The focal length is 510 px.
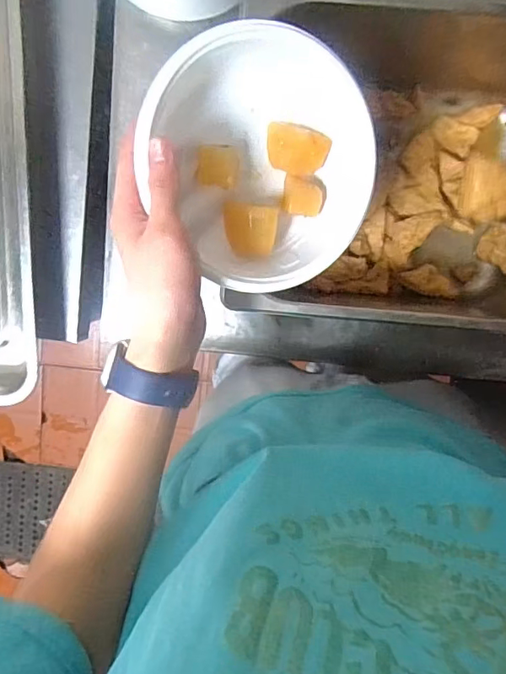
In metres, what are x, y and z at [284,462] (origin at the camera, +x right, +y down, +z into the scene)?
(0.020, 0.081, 0.327)

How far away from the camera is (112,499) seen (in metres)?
0.328

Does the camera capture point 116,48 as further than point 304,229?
Yes

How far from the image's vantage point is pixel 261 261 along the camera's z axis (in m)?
0.410

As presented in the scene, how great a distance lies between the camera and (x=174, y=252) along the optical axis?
1.001 ft

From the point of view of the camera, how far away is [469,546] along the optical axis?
0.275 metres

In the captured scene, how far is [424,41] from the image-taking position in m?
0.563

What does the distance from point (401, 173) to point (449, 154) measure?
51 mm

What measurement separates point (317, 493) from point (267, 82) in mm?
308

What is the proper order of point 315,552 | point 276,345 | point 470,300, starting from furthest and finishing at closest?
point 276,345 → point 470,300 → point 315,552

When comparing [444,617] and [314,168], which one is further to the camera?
[314,168]

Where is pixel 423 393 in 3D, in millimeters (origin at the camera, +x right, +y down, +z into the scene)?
(174, 58, 520)

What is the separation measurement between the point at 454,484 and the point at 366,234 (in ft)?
1.016

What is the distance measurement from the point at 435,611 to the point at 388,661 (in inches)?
1.53

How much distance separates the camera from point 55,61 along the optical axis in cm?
55.9

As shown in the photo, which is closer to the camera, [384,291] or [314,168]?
[314,168]

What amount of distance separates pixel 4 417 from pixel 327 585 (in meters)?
1.424

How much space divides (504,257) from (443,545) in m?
0.378

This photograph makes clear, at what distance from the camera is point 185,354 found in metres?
0.330

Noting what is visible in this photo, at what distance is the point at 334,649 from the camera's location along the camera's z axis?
0.695 feet

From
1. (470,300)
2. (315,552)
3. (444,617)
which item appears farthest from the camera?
(470,300)

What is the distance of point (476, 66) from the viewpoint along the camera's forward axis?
0.546 m

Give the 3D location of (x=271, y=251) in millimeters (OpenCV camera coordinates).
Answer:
(15, -69, 411)
